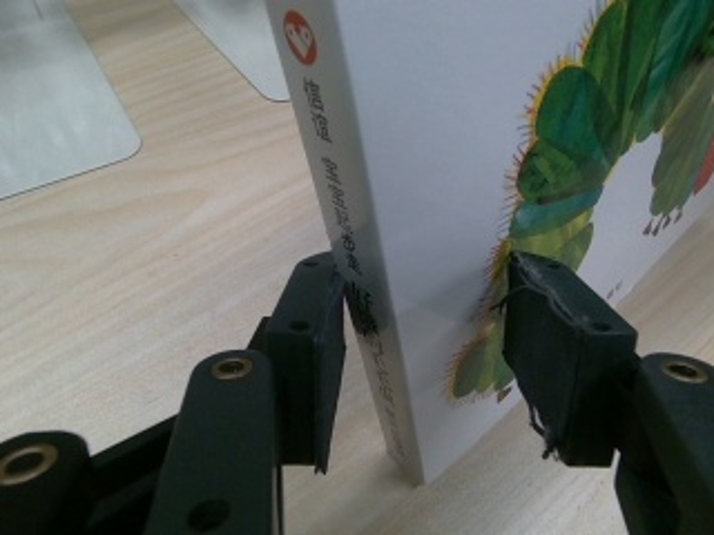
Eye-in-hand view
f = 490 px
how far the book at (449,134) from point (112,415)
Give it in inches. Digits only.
5.1
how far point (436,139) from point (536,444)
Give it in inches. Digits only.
4.6
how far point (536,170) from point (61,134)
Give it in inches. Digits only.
7.8
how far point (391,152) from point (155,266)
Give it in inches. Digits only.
5.2
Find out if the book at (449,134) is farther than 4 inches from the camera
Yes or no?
no
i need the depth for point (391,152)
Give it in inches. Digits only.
2.6
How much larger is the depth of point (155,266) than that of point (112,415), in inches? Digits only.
1.1
